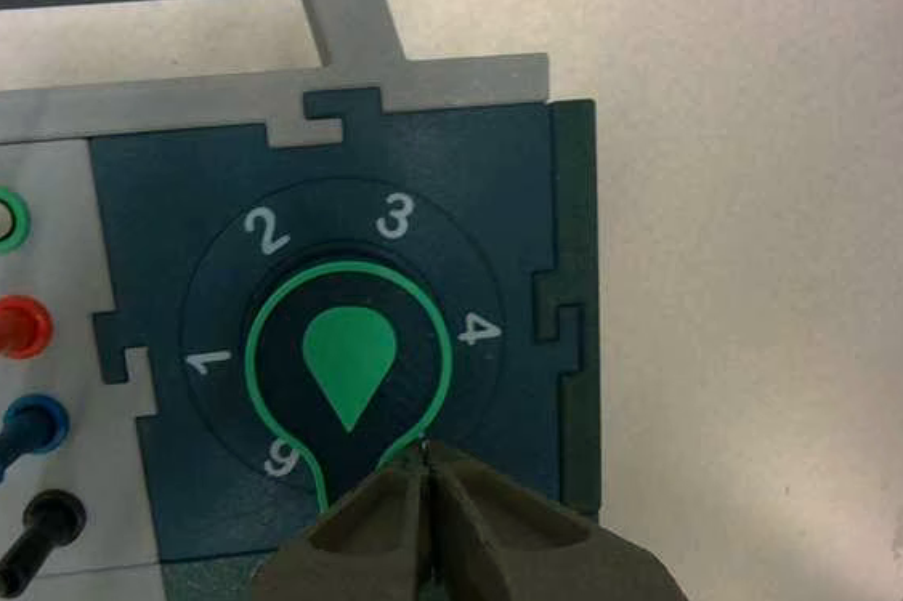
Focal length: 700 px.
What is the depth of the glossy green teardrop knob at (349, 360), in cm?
14.5
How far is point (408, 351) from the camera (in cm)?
14.6
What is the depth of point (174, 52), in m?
0.23
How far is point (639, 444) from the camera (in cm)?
27.2
